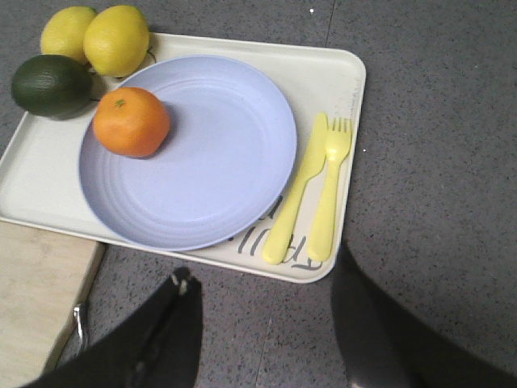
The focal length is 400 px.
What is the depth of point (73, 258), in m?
0.38
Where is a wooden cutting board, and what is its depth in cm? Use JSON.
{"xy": [47, 267], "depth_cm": 38.3}
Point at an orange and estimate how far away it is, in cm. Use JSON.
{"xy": [132, 120], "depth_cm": 38.2}
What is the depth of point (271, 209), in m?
0.39
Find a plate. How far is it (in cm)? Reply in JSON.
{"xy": [220, 170], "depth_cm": 41.7}
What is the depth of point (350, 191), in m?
0.39
